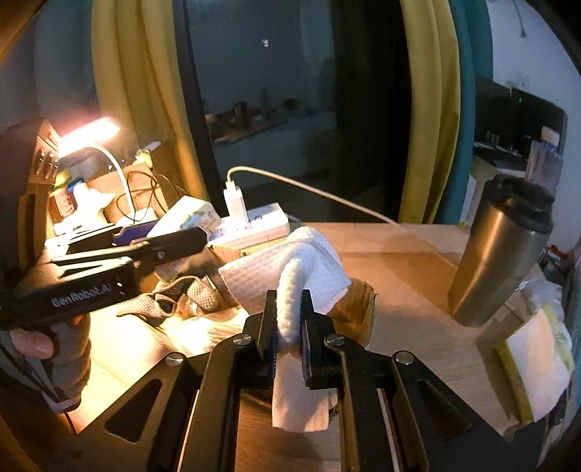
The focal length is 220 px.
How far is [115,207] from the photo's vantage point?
1.176ft

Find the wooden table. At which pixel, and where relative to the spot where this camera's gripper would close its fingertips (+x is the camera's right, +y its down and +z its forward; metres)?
[399,261], offset (0.162, -0.002, 0.166)

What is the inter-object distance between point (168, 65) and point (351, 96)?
606mm

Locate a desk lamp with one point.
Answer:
[89, 132]

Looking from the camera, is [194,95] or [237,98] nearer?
[194,95]

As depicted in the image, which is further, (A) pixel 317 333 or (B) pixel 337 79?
(B) pixel 337 79

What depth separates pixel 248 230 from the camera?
1.187 ft

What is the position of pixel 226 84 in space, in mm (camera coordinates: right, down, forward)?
(-180, -459, 539)

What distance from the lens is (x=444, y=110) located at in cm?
51.4

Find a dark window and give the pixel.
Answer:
(276,109)

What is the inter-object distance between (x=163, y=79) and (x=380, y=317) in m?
0.535

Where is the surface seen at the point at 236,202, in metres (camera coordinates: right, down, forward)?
(-0.080, -0.056, 0.344)

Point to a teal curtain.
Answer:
[468, 109]

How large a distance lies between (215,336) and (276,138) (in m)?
0.668

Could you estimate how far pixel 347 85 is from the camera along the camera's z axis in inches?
24.90

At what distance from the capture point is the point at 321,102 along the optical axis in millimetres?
659

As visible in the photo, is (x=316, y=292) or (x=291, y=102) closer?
(x=316, y=292)

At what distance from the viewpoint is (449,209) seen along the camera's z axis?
2.388 ft

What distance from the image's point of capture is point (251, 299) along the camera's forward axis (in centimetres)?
12.9

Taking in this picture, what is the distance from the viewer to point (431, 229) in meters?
0.336

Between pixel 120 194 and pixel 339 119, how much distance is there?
27.84 inches
